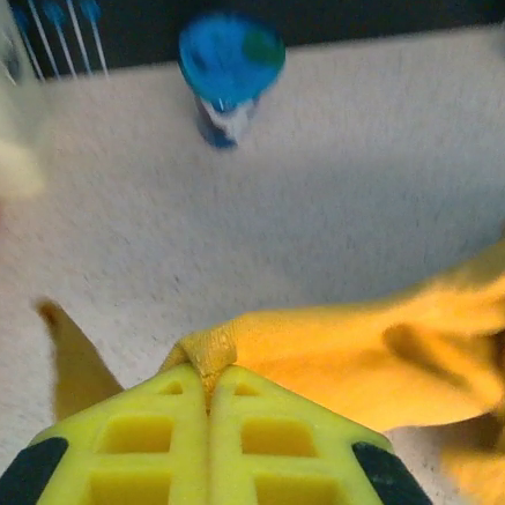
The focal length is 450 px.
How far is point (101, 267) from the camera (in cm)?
41.9
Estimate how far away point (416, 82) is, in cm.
52.2
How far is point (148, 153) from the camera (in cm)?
47.7
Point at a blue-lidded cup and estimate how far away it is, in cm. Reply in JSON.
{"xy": [231, 54], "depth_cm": 40.8}
